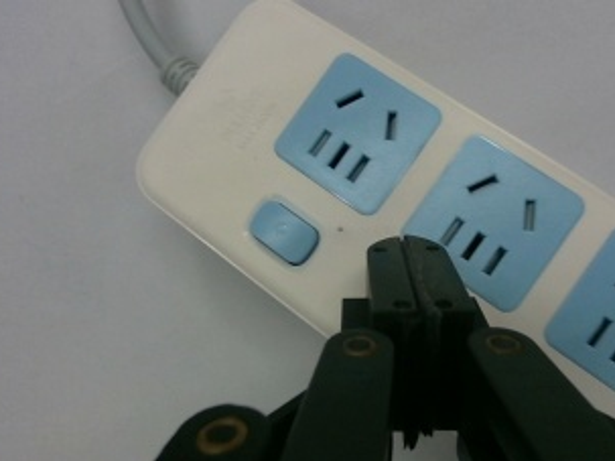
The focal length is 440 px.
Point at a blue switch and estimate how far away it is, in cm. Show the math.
Pixel: (285, 232)
Edge pixels: (255, 211), (311, 253)
Span in pixels = √((311 - 255)² + (253 - 211)²) = 70 px
True span ≈ 1.9 cm
Distance = focal length · true span / span in pixels = 440 · 1.9 / 70 = 11.9 cm
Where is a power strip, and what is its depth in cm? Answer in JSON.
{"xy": [463, 218], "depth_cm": 11.1}
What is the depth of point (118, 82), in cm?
16.2
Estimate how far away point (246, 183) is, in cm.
12.0
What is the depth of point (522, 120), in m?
0.141
